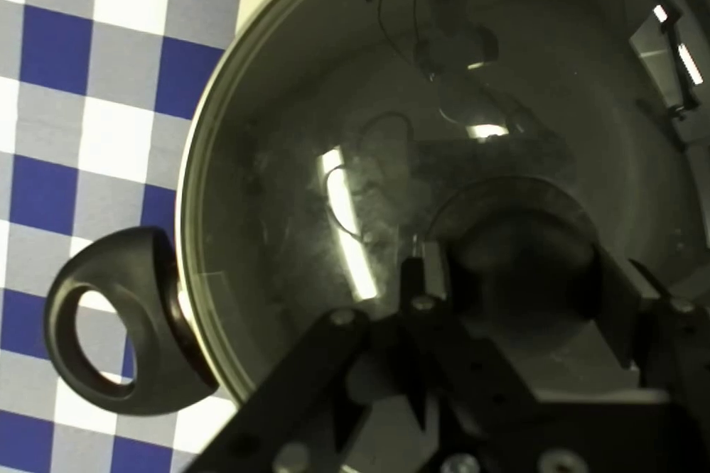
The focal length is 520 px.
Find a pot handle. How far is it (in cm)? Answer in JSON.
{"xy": [124, 268], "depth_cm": 21.0}
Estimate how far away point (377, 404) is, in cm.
12.0
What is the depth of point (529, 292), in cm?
15.7
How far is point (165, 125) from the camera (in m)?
0.30
